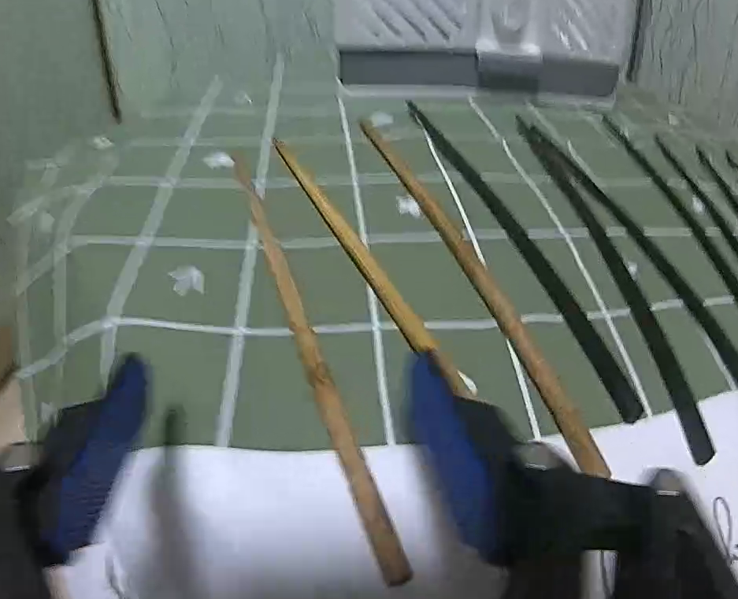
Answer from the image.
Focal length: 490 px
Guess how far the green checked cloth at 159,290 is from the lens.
~7.0 in

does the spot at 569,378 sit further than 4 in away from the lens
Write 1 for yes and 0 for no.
1

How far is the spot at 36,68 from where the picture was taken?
~21.6 in

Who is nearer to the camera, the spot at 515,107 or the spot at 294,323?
the spot at 294,323

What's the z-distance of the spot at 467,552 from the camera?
~4.5 in

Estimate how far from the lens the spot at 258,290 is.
~7.2 in

